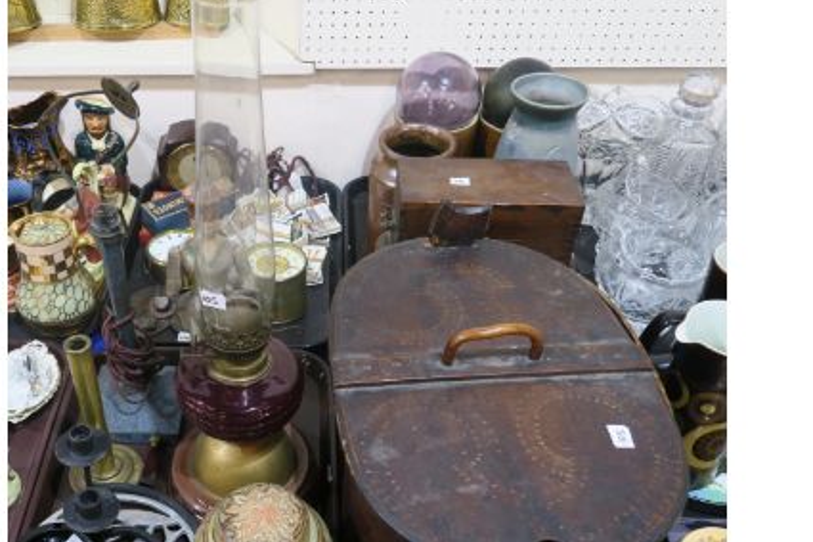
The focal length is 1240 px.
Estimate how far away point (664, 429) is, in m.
1.196
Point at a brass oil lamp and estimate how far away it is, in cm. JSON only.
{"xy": [234, 276], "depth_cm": 130.2}
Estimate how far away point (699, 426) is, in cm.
134.9
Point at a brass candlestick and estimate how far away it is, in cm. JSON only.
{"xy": [94, 418], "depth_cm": 142.3}
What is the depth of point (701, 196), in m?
1.734
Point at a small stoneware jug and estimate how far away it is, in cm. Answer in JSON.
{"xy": [697, 382], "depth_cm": 133.0}
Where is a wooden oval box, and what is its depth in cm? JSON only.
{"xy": [494, 454], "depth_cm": 116.6}
